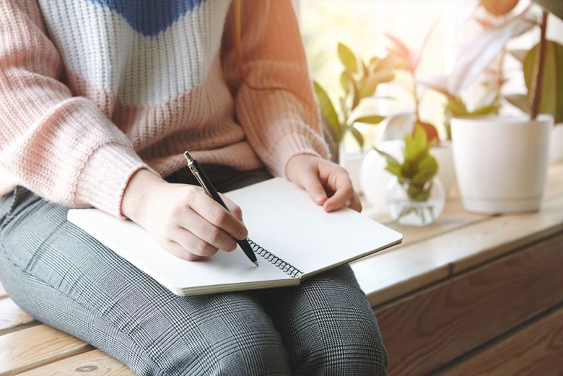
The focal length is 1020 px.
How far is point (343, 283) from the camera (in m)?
0.907
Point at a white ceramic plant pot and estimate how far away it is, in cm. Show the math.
Location: (501, 162)
Edges: (494, 213), (507, 117)
Size in pixels = √((507 - 494)² + (213 - 117)²) = 97 px
Actual size ≈ 13.5 cm
Distance = focal length · actual size / size in pixels = 1020 · 13.5 / 97 = 142.0 cm
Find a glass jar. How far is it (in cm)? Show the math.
Location: (415, 201)
Edges: (387, 200), (444, 201)
Size in pixels = √((444 - 387)² + (201 - 200)²) = 57 px
Actual size ≈ 7.8 cm
Distance = focal length · actual size / size in pixels = 1020 · 7.8 / 57 = 139.6 cm
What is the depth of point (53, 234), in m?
0.940
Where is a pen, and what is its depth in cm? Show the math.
Location: (216, 197)
Edges: (185, 152), (258, 265)
Size in pixels = √((258 - 185)² + (265 - 152)²) = 135 px
Actual size ≈ 11.1 cm
Distance = focal length · actual size / size in pixels = 1020 · 11.1 / 135 = 83.9 cm
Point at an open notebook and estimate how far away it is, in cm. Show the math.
Location: (270, 235)
Edges: (71, 221), (400, 235)
Size in pixels = √((400 - 71)² + (235 - 221)²) = 329 px
Actual size ≈ 29.3 cm
Distance = focal length · actual size / size in pixels = 1020 · 29.3 / 329 = 90.8 cm
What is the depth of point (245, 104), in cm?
111.6
